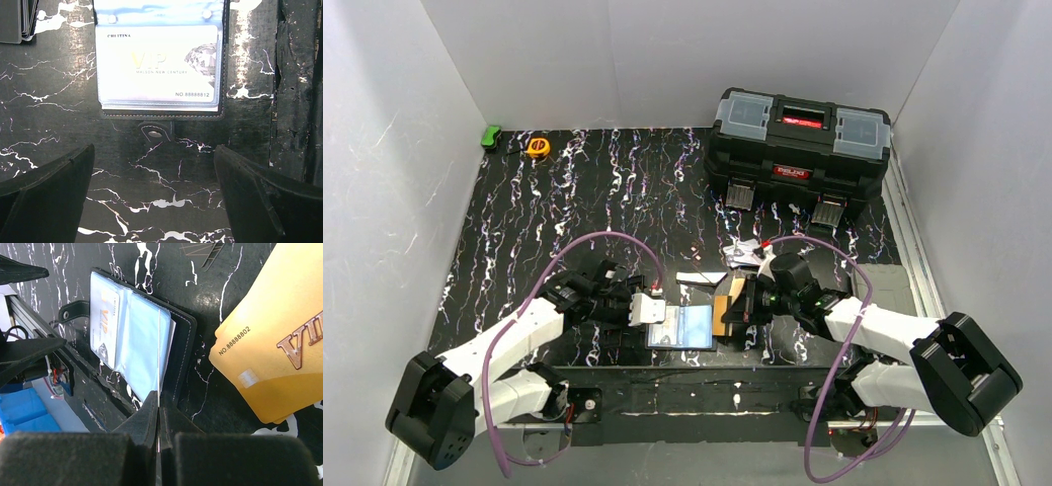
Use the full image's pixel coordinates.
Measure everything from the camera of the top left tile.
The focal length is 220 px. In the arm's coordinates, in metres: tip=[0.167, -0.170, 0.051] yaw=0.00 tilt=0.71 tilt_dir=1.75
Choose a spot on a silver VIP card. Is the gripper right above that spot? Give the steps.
Silver VIP card: pixel (158, 66)
Where the gripper would land: (160, 136)
Error right in the picture ≈ 0.000 m
Error up in the picture ≈ 0.056 m
Picture right, in the arm's axes = (cos(yaw), sin(yaw)) = (cos(0.00), sin(0.00)) = (1.000, 0.000)
Picture up, in the arm's axes = (-sin(yaw), cos(yaw)) = (0.000, 1.000)
Move = error right × picture right + error up × picture up = 0.000 × (1.000, 0.000) + 0.056 × (0.000, 1.000) = (0.000, 0.056) m
Goal = tip + move = (0.167, -0.170) + (0.000, 0.056) = (0.167, -0.114) m
Distance to move = √(0.000² + 0.056²) = 0.056 m
Lined up (within 0.02 m)? 0.056 ≥ 0.02, so no
